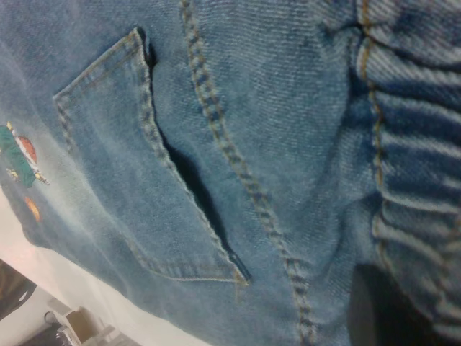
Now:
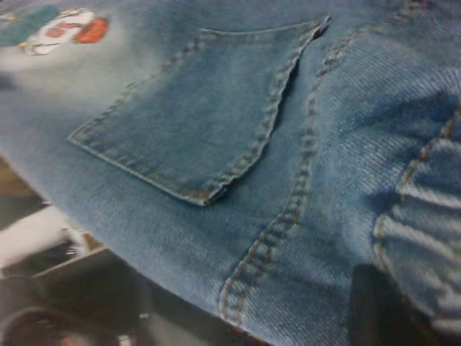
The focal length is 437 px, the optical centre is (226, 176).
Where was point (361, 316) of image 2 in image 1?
on the gripper
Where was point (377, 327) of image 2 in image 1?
on the gripper
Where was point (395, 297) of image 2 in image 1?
on the gripper
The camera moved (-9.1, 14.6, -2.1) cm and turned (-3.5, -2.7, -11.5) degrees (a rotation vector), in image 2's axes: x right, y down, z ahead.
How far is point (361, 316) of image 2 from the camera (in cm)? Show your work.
Same point in image 1: it moves with the camera, so can't triangulate
Depth ≈ 9.9 cm
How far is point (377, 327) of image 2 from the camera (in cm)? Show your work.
Same point in image 1: it moves with the camera, so can't triangulate
Depth ≈ 9.1 cm
